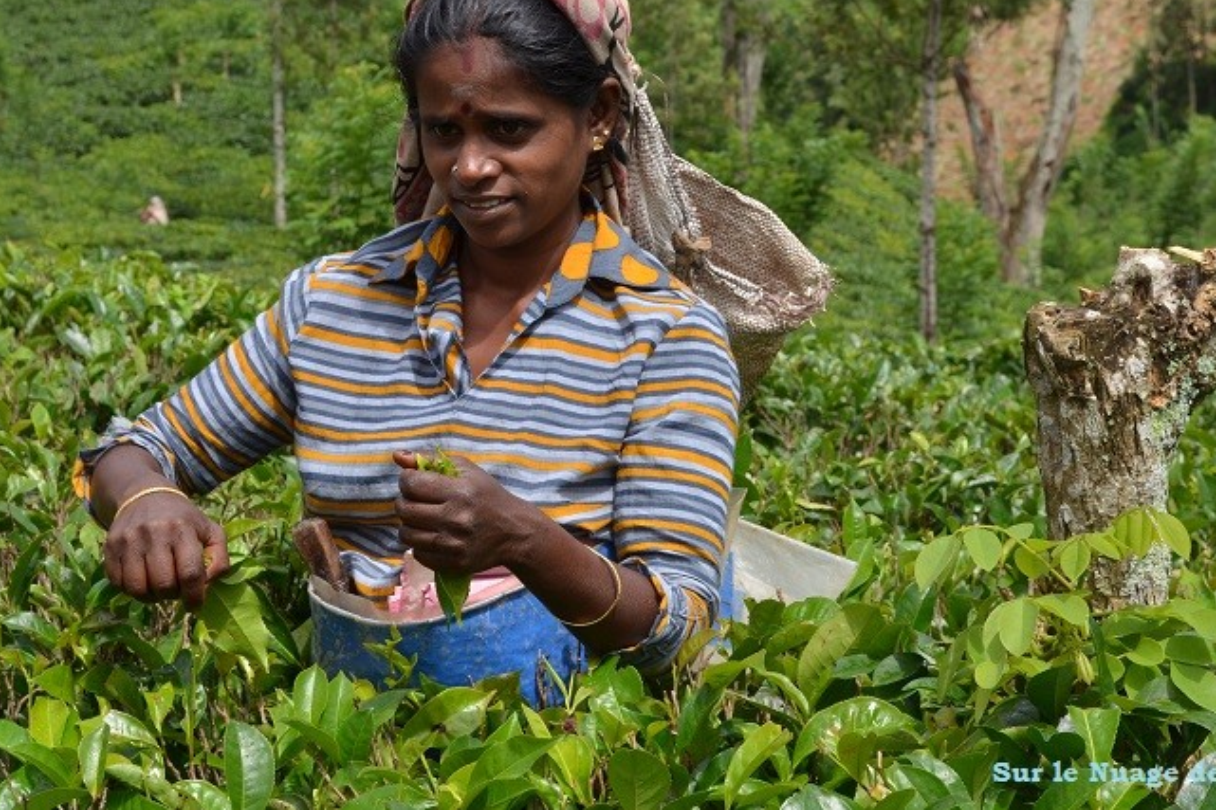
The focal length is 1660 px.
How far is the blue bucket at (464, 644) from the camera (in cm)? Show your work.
Edge pixels: (310, 640), (585, 651)
Physical size ≈ 30.9 cm
Size in the image = √((585 - 310)² + (651 - 640)²) = 275 px
Depth = focal length · physical size / size in the image = 1660 · 30.9 / 275 = 186.5 cm
